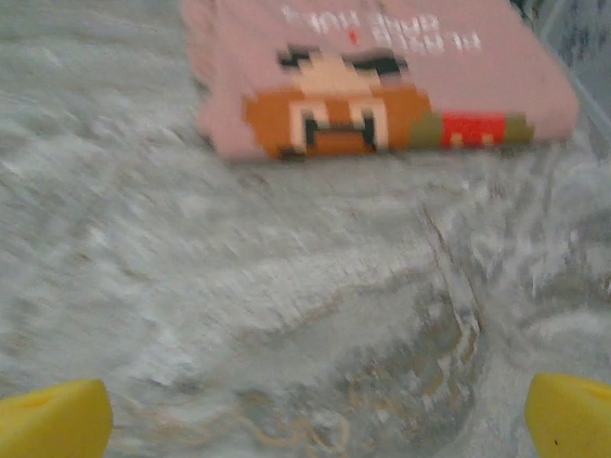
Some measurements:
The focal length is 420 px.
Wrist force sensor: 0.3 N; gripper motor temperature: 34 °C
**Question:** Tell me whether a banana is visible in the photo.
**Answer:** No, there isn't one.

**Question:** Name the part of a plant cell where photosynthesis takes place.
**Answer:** The chloroplast.

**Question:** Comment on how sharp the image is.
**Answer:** Blurry, with soft details.

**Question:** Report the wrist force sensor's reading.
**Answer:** The wrist force sensor reads 0.3 N.

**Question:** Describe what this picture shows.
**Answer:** A folded pink garment with a pixel-art design and white lettering lies on a grey, marbled surface, with two yellow gripper tips at the lower corners.

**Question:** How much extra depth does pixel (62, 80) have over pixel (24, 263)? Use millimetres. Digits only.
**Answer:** 82

